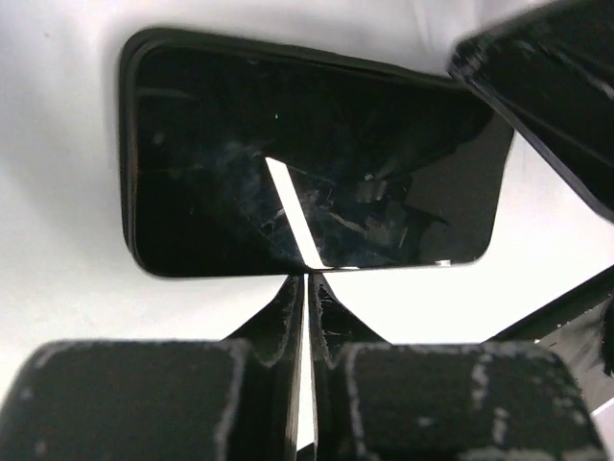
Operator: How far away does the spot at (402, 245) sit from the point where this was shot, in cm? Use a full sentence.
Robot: Measured from the camera, the spot at (402, 245) is 17.0 cm away.
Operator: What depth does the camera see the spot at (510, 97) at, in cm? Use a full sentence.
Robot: From the viewpoint of this photo, the spot at (510, 97) is 11.8 cm away.
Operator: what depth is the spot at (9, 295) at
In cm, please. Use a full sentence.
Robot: Measured from the camera, the spot at (9, 295) is 12.1 cm away.
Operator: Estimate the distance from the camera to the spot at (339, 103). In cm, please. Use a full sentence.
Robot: The photo places the spot at (339, 103) at a depth of 13.5 cm.
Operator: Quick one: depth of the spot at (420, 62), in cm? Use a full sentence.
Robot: The photo places the spot at (420, 62) at a depth of 14.5 cm.
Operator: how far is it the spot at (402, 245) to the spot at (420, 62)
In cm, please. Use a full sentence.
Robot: The 3D distance between the spot at (402, 245) and the spot at (420, 62) comes to 7.6 cm.
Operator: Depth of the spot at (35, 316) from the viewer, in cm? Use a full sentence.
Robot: The spot at (35, 316) is at a depth of 12.6 cm.
